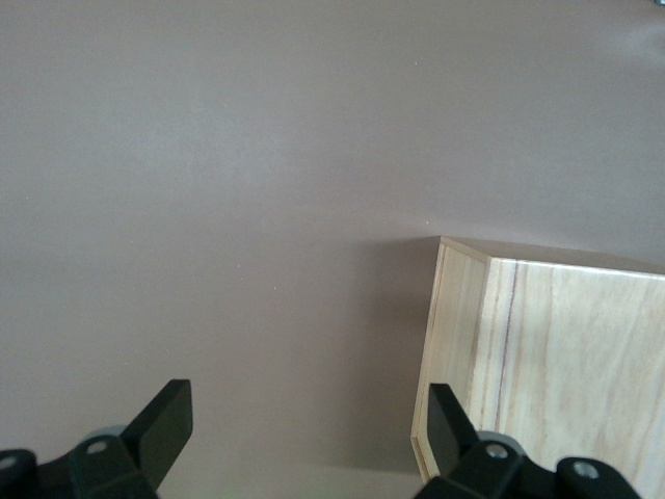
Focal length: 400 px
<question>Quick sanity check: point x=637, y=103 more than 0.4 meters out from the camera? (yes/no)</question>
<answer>Yes.</answer>
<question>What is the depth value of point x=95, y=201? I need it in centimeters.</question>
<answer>62.4 centimeters, roughly.</answer>
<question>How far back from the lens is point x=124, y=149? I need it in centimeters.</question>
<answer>Approximately 61.2 centimeters.</answer>
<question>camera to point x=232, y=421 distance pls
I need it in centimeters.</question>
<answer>Its depth is about 67.5 centimeters.</answer>
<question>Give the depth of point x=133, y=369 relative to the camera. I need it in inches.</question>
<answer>Point x=133, y=369 sits about 26.1 inches away.</answer>
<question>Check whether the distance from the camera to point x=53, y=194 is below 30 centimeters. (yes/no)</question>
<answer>No.</answer>
